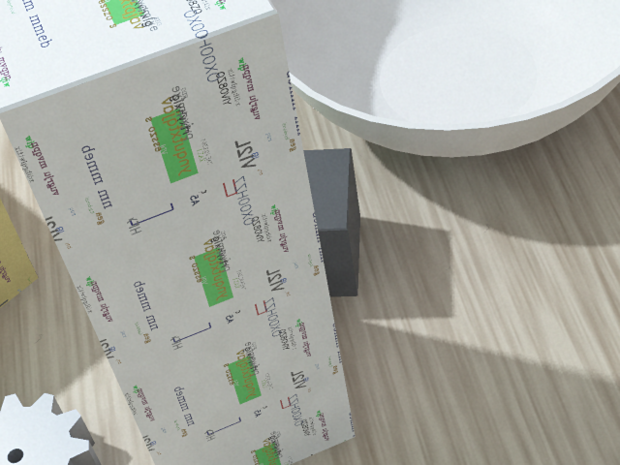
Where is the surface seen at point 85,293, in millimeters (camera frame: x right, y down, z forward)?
(-61, 16, 320)

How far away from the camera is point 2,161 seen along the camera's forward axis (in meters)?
0.544

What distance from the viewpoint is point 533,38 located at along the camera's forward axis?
0.546 m

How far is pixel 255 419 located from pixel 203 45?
0.521 ft

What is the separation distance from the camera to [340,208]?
444 mm

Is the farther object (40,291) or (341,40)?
(341,40)

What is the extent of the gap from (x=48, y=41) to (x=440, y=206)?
245 mm

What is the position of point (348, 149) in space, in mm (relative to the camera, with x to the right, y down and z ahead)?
(15, -32, 463)

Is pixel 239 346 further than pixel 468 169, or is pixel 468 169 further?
pixel 468 169

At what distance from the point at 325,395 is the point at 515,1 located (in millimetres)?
244

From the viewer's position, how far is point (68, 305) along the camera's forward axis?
1.589 ft

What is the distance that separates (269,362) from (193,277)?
55mm

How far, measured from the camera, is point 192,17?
11.05 inches

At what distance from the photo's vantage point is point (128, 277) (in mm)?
323

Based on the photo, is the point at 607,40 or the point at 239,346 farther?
the point at 607,40

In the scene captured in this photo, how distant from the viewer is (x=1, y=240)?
1.537 ft

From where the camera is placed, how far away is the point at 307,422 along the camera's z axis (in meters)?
0.409

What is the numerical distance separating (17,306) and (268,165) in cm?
21.1

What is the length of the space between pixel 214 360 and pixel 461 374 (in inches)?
4.55

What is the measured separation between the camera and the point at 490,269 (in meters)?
0.470

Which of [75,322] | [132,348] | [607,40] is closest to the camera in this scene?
[132,348]

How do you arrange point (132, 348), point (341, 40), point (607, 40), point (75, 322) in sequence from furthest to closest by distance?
point (341, 40) > point (607, 40) > point (75, 322) > point (132, 348)

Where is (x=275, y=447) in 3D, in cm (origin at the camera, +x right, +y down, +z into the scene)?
(-1.2, 7.5, 41.2)
